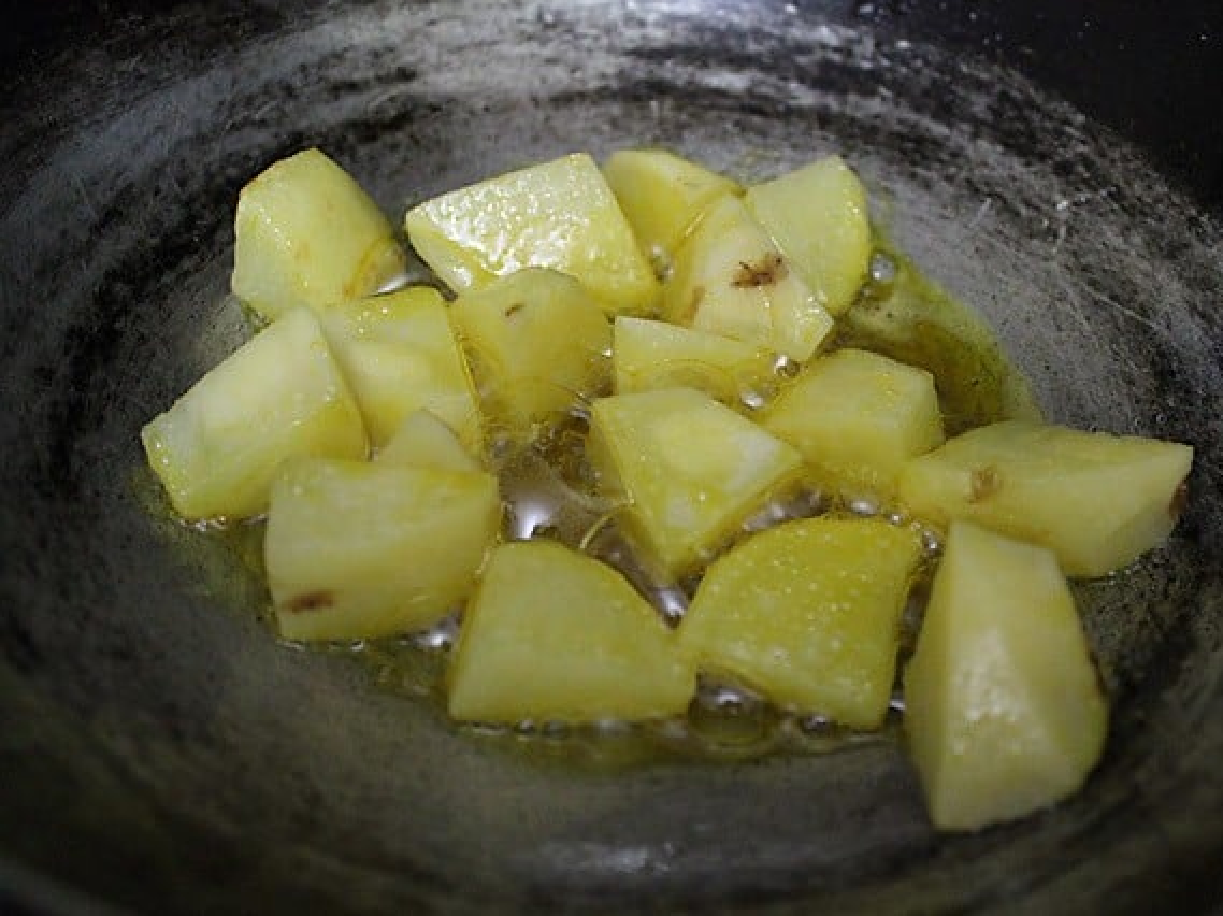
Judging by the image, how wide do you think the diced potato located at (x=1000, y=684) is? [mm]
It's about 25 millimeters across.

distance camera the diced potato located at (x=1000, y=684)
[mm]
Somewhere near 276 millimeters.

